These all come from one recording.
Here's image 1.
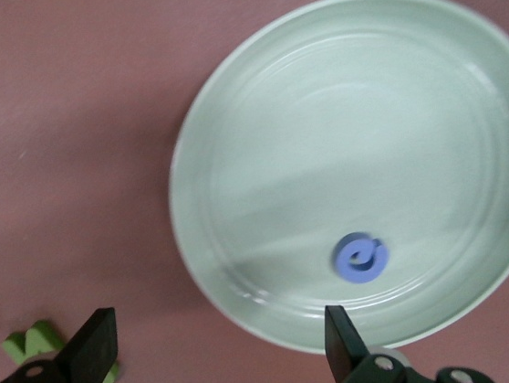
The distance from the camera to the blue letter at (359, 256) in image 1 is 21.5 centimeters.
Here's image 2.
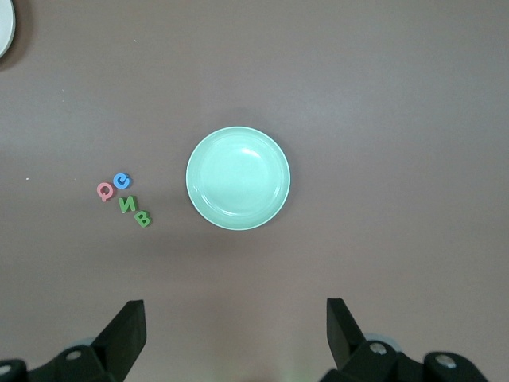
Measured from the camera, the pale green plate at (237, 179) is 60.6 centimeters away.
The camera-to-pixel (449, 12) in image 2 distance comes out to 55.6 centimeters.
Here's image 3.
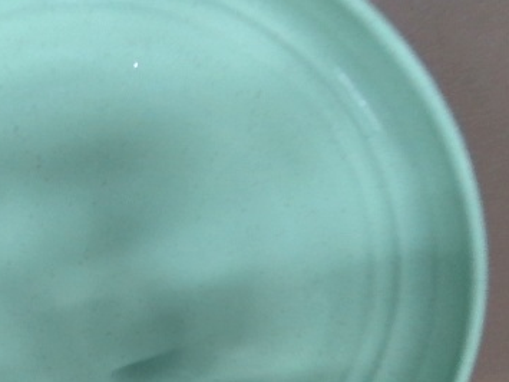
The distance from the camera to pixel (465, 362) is 14.6 centimeters.
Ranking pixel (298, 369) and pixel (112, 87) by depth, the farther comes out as pixel (298, 369).
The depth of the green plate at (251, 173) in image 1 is 19.9 centimeters.
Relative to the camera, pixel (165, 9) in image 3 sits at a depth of 13.2 centimeters.
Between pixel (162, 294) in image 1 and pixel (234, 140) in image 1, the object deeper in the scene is pixel (162, 294) in image 1.
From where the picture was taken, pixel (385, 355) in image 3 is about 15.7 centimeters away.
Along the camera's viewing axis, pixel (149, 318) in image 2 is 65.7 centimeters out.
